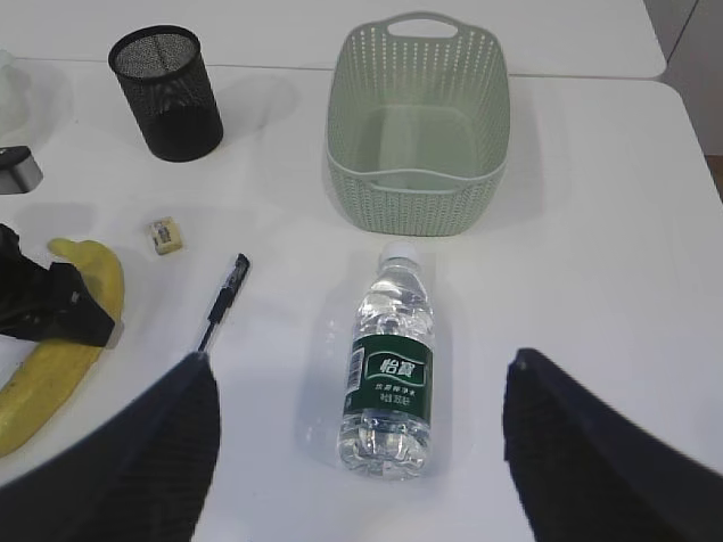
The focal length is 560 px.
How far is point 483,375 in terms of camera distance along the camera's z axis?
43.4 centimetres

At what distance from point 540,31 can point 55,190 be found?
56.8 cm

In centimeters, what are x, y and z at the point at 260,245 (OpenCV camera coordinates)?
(-9.2, -2.3, 50.7)

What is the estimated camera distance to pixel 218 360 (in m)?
0.448

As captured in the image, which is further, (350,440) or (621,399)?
(621,399)

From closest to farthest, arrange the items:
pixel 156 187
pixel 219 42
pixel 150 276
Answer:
pixel 150 276
pixel 156 187
pixel 219 42

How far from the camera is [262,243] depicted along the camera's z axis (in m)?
0.509

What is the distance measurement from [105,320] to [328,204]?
217 millimetres

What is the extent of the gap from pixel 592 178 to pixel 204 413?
0.512m

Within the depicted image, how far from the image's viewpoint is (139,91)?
0.497m

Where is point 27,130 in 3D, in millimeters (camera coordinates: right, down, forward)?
(-357, -151, 601)

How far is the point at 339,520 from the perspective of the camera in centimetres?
38.1

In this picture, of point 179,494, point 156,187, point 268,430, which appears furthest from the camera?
point 156,187

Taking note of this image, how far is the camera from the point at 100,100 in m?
0.623

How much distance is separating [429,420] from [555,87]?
41.6 centimetres

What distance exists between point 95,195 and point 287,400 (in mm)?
292

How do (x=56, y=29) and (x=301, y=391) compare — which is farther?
(x=56, y=29)

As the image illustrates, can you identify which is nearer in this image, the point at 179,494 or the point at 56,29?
the point at 179,494

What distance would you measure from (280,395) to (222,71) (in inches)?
15.82

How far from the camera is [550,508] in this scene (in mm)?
98

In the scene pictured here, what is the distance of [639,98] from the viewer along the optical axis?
0.597 metres

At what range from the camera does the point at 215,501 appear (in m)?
0.391

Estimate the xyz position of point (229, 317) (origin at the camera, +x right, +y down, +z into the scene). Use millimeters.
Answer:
(-110, 38, 468)
